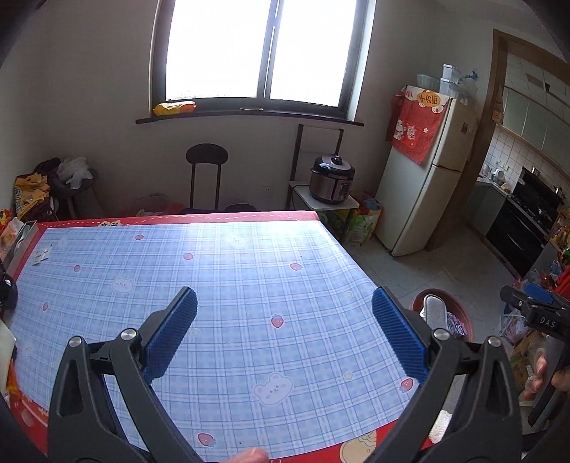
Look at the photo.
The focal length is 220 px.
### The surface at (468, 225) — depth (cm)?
244.7 cm from the camera.

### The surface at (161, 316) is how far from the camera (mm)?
Estimated at 78 mm.

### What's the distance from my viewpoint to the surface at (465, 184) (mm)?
Maybe 1410 mm.

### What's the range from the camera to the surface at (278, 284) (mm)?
It's about 481 mm away.

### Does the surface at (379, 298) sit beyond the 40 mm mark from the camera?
Yep.

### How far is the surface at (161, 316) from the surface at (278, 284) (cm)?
Roughly 41.5 cm in a straight line.

